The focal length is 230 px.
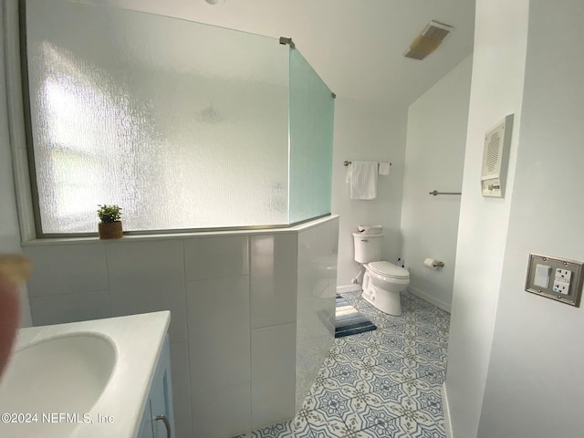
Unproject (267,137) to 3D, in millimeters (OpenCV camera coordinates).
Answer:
(-119, -401, 1148)

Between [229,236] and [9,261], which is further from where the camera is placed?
[229,236]

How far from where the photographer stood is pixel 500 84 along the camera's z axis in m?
0.84

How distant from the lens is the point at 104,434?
379mm

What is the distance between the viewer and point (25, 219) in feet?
2.78

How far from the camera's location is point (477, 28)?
3.62 ft

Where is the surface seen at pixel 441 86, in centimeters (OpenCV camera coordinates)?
(148, -131, 231)

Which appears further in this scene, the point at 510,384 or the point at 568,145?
the point at 510,384

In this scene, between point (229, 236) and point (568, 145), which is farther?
point (229, 236)

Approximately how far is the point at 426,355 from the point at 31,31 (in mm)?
2744

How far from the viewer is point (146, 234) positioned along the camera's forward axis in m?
0.97

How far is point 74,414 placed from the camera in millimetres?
534

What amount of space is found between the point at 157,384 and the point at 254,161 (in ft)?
2.95

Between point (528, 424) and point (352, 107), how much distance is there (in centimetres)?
256

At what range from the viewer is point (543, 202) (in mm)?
651

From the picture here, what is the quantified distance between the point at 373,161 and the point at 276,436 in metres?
2.51

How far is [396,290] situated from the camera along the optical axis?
2.23 meters

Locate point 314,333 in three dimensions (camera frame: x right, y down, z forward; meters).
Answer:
(0.14, 0.71, 1.46)

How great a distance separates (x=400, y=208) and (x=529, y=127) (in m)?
2.26

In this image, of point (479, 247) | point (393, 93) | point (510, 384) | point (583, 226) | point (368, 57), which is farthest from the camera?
point (393, 93)

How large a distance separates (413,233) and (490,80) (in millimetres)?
1987

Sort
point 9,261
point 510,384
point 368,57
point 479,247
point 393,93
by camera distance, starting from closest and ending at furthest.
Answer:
point 9,261, point 510,384, point 479,247, point 368,57, point 393,93

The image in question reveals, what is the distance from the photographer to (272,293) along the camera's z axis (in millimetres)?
1104
